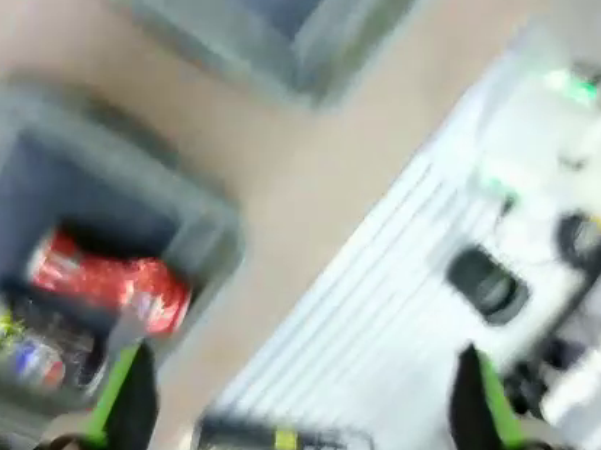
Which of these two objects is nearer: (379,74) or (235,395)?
(379,74)

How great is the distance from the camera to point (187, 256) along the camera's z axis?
44.2 centimetres

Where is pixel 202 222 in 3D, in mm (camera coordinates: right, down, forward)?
(-81, -2, 430)

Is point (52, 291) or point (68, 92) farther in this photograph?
point (52, 291)

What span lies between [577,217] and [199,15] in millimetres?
648

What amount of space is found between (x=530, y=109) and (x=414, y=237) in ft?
0.74

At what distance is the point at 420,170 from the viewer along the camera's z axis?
65.0cm

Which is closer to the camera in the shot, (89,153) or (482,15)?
(89,153)

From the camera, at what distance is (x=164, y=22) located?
301mm

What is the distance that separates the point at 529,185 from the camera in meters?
0.59

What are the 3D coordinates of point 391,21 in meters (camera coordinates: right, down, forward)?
(0.063, -0.140, 0.340)

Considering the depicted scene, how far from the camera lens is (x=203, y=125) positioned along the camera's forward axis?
1.333 ft

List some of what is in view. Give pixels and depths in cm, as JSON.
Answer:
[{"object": "red can", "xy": [109, 285], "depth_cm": 38.5}]

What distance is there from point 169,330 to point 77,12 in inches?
10.24

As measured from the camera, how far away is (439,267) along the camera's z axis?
2.385 ft

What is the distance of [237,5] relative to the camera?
1.214ft

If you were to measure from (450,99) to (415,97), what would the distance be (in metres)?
0.04

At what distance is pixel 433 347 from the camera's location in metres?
0.80
